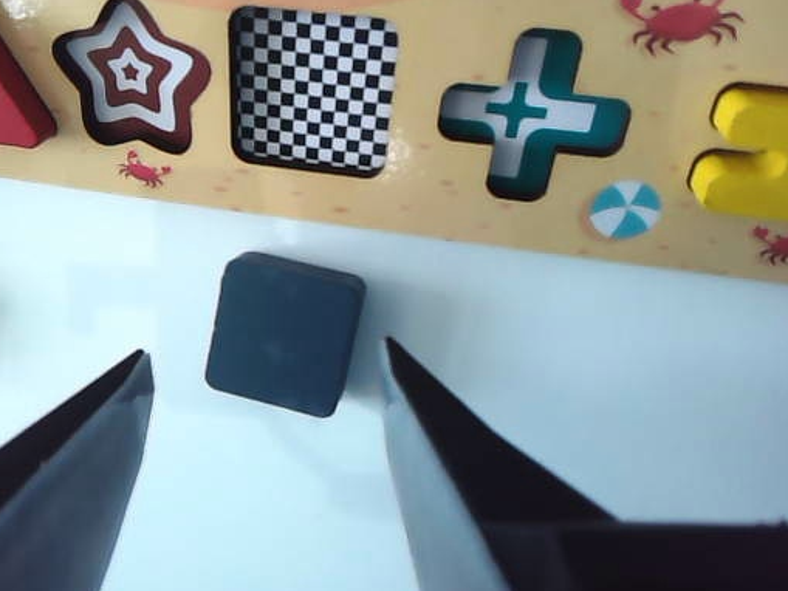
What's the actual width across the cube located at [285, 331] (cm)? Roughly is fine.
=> About 3 cm
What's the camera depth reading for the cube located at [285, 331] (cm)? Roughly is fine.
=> About 16 cm
